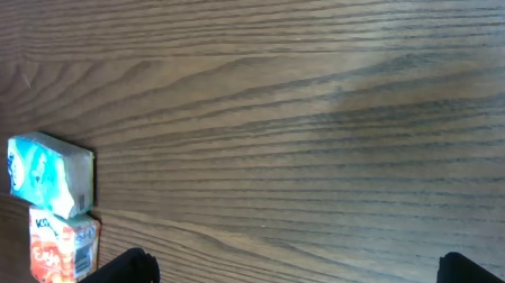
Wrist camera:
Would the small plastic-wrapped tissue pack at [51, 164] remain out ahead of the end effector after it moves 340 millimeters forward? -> no
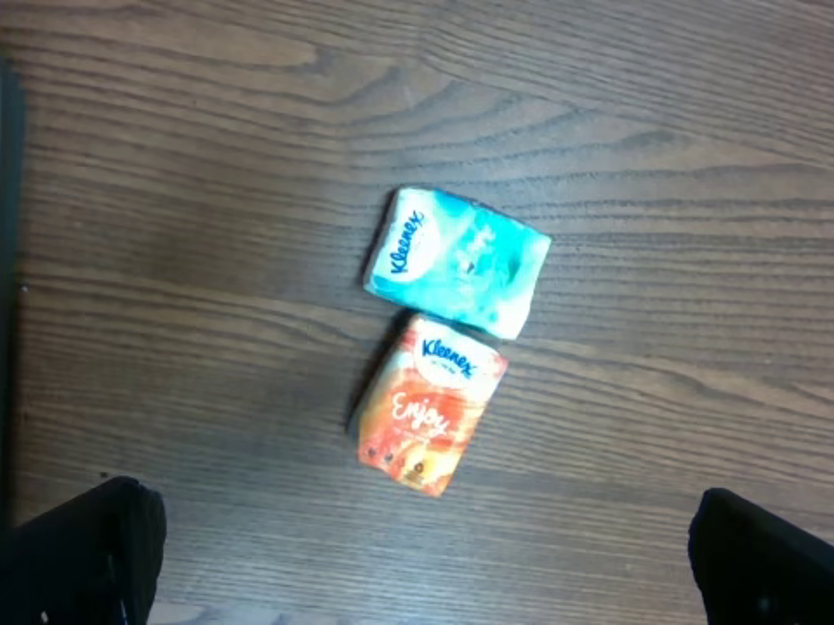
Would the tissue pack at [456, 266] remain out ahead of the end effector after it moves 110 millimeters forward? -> yes
